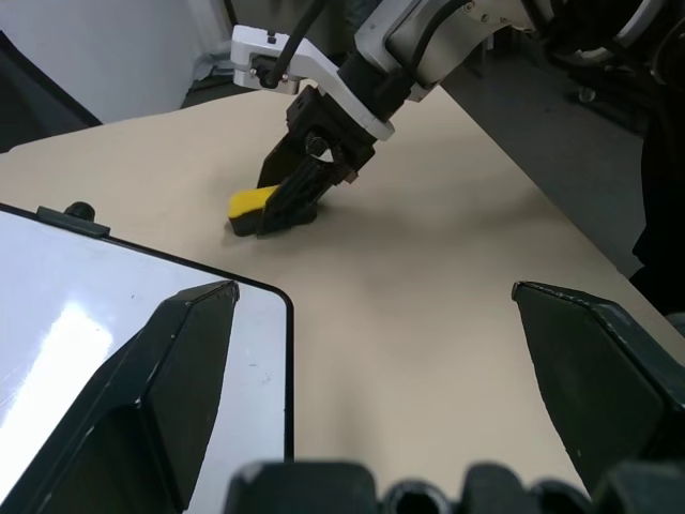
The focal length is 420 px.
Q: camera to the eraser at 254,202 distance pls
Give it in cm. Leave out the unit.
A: 33.0
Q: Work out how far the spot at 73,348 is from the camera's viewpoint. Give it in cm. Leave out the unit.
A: 17.1
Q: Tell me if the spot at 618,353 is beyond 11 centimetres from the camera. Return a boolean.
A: False
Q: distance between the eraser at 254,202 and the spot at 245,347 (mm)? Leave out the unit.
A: 150
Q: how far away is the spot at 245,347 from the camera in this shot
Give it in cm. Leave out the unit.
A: 21.1
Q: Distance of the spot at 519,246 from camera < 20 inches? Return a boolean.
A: True
